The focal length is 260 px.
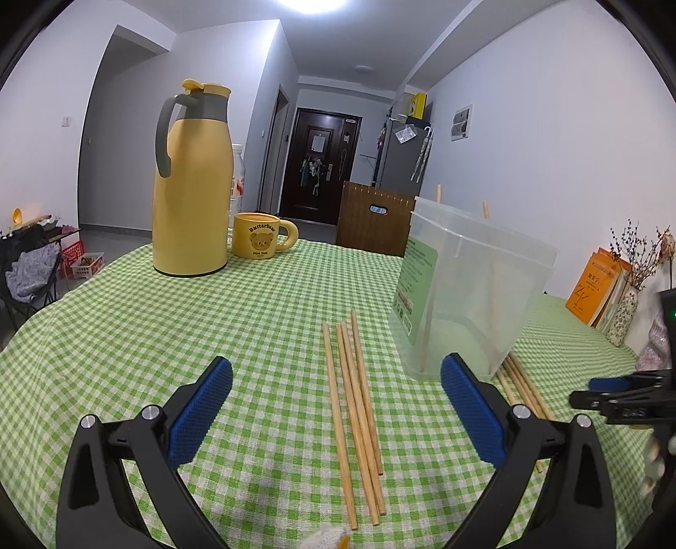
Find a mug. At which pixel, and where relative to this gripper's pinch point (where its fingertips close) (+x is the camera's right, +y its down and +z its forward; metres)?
(258,235), offset (-0.147, -0.130, 0.347)

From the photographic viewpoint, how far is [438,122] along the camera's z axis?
2.411m

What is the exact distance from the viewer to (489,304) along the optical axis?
0.221 metres

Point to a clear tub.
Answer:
(469, 287)

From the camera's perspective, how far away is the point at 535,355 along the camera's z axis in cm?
33.9

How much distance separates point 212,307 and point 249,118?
257.6 cm

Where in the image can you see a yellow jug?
(192,182)

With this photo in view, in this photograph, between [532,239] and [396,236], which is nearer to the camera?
[532,239]

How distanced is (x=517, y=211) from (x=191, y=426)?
163.7 centimetres

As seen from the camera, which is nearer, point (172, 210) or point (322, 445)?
point (322, 445)

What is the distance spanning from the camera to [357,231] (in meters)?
1.297

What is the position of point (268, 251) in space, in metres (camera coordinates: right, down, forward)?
(-0.133, -0.069, 0.506)

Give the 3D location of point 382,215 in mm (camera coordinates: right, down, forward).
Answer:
(237, -357, 1278)

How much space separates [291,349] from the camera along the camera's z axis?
27.4cm

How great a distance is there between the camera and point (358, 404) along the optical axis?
0.695ft

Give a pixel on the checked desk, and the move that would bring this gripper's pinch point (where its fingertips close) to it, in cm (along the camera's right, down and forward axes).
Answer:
[127, 338], offset (-22.7, 2.3, 8.2)

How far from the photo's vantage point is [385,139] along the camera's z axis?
2708 millimetres

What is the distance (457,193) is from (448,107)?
1.182 m

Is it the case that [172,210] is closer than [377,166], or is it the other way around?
[172,210]

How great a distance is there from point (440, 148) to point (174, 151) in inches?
109.83

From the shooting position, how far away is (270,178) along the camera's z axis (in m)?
3.666
